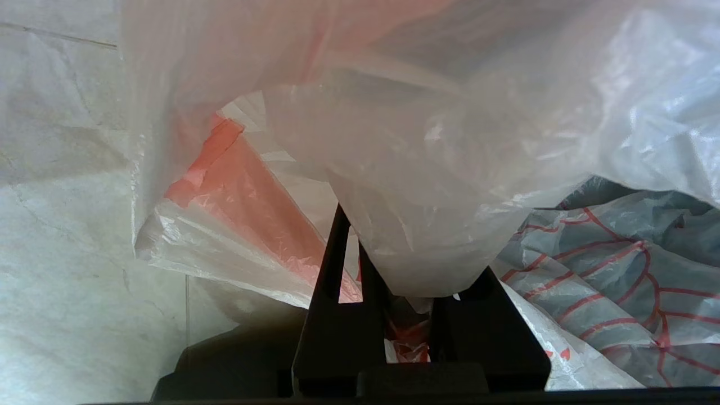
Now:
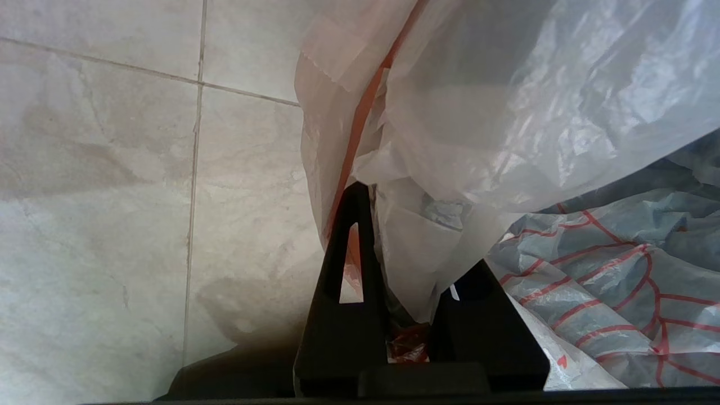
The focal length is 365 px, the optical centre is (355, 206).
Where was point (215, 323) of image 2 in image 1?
[216, 304]
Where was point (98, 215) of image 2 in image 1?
[92, 200]
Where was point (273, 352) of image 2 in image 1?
[275, 331]
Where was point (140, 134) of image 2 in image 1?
[129, 116]
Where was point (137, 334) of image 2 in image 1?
[140, 316]
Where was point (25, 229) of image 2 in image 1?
[21, 215]
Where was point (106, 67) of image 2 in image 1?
[88, 46]
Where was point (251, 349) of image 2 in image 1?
[253, 328]
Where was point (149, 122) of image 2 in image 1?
[136, 104]
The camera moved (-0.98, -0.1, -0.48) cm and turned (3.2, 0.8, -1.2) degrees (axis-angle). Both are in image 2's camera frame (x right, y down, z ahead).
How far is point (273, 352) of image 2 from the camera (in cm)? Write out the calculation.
Same point in image 1: (275, 331)
Lens distortion: small
With the camera's turn undone = (275, 331) rotated by (-3.2, -0.8, 1.2) degrees = (265, 353)
Disparity in x = 265 - 273 = -8 px, too small to triangulate
Depth: about 53.9 cm
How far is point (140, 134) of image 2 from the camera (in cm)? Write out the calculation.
Same point in image 1: (129, 116)
Lens distortion: small
With the camera's turn undone = (129, 116) rotated by (-3.2, -0.8, 1.2) degrees = (126, 132)
Disparity in x = 126 - 140 = -14 px
Pixels from centre = 126 - 355 = -229 px
Depth = (focal length * move right - pixels from centre * move ahead) / disparity = (365 * (-0.98) - (-229) * (-0.48)) / (-14) = (-357.7 - 109.92) / (-14) = -467.62 / (-14) = 33.4 cm
